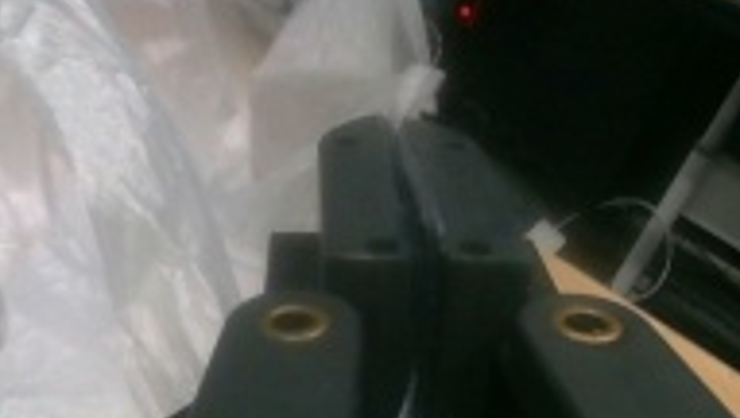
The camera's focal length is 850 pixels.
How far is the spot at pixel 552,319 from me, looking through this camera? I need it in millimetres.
76 millimetres.
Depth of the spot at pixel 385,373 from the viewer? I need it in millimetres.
85 millimetres.
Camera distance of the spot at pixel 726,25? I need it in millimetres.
1053 millimetres.
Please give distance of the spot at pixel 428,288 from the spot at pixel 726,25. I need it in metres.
1.087 metres.
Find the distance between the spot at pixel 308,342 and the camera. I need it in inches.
2.8 inches.
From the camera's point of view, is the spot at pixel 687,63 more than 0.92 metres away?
Yes.
